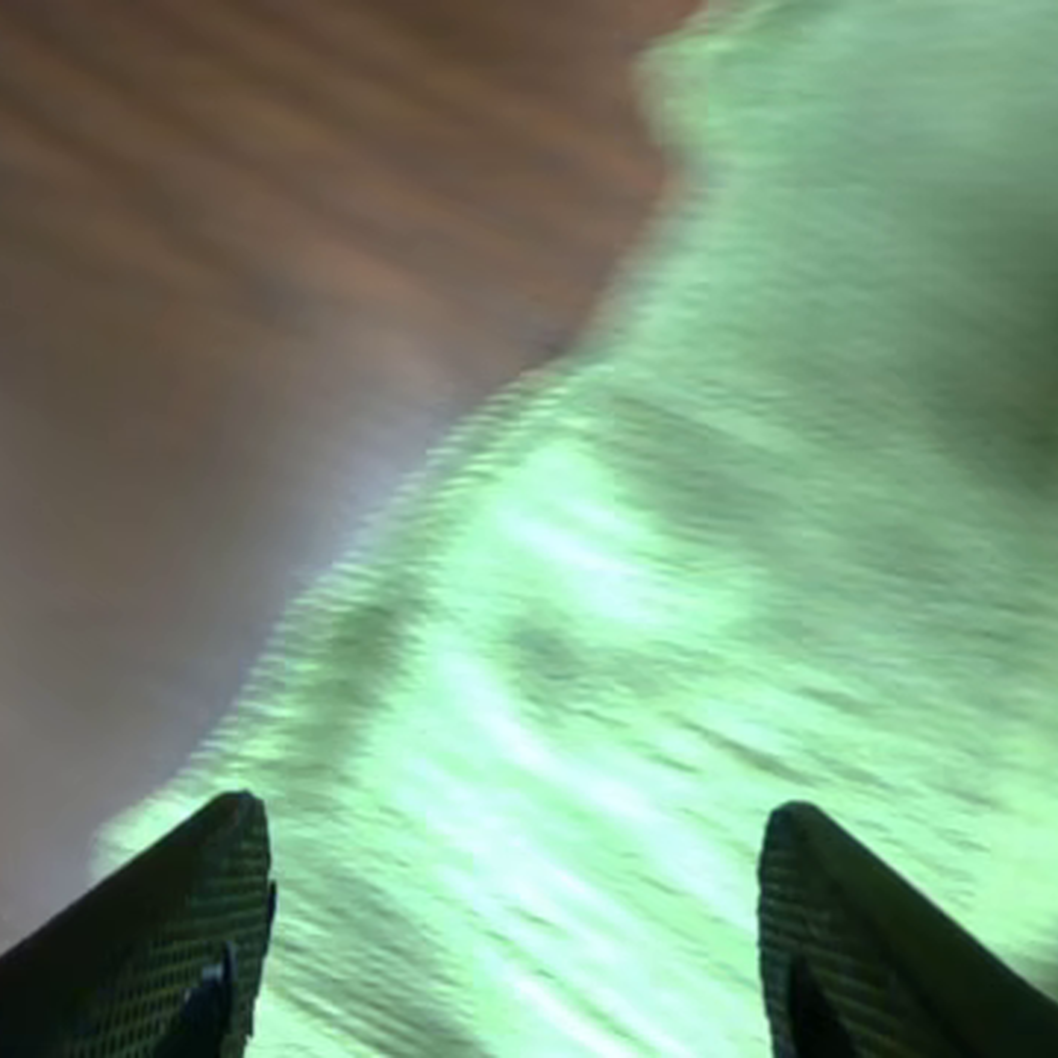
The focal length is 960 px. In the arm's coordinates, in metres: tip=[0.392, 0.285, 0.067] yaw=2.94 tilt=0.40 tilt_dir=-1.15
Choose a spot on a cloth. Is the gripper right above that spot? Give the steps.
Cloth: pixel (941, 545)
Going straight down, the gripper lands at: (615, 682)
Offset right in the image ≈ 0.051 m
Offset up in the image ≈ 0.026 m
Image right, in the arm's axes = (cos(yaw), sin(yaw)) = (cos(2.94), sin(2.94)) = (-0.980, 0.200)
Image up, in the arm's axes = (-sin(yaw), cos(yaw)) = (-0.200, -0.980)
Move = offset right × image right + offset up × image up = 0.051 × (-0.980, 0.200) + 0.026 × (-0.200, -0.980) = (-0.055, -0.015) m
New position = tip + move = (0.392, 0.285) + (-0.055, -0.015) = (0.337, 0.270) m
Distance to move = √((-0.055)² + (-0.015)²) = 0.057 m
Lined up (within 0.02 m)? 0.057 ≥ 0.02, so no
